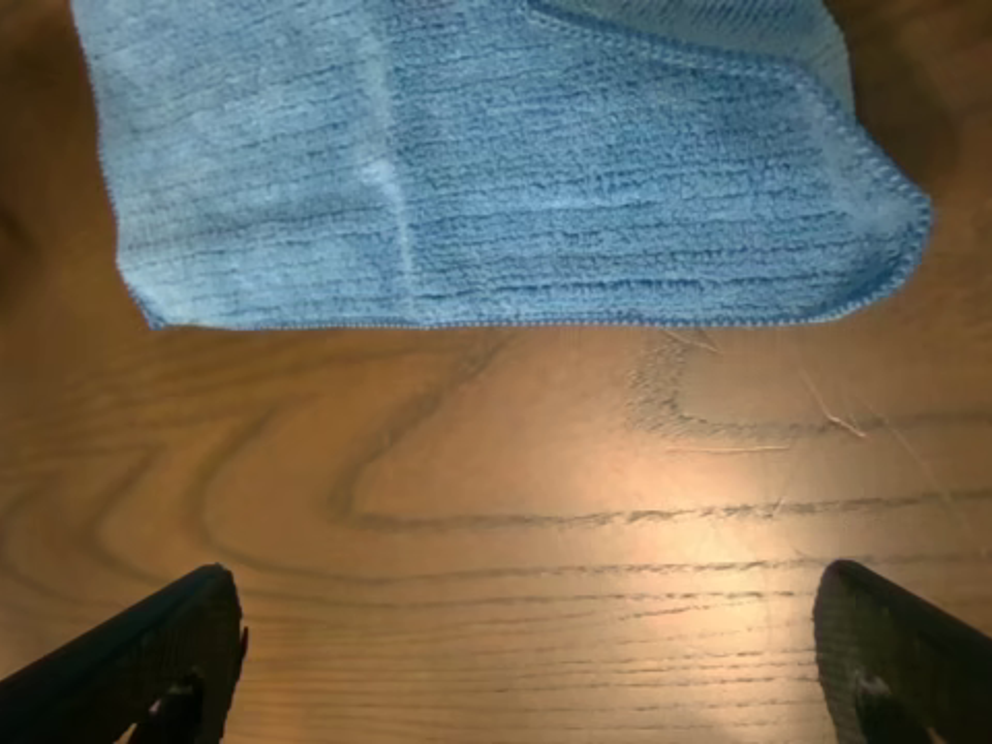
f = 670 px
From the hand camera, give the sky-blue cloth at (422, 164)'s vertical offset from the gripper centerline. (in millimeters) up 43 mm
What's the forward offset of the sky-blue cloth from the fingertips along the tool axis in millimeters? roughly 137 mm
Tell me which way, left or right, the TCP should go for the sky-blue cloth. left
